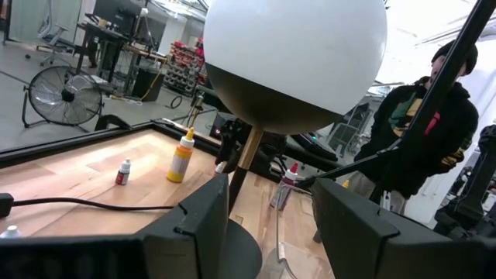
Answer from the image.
(1) Quick one: lateral offset from the jaws to the white globe @ (294,63), in cm? Tell me briefly.
Solution: Should be 3.4 cm to the right.
(2) camera view, up or down, to get the fingers pointed at the white globe @ (294,63)
Tell me briefly.
Solution: Up, in its own frame.
(3) Quick check: fingertips to the white globe @ (294,63), along the approach axis, how far, in cm? Tell me briefly.
Solution: Roughly 16.7 cm ahead of the tips.
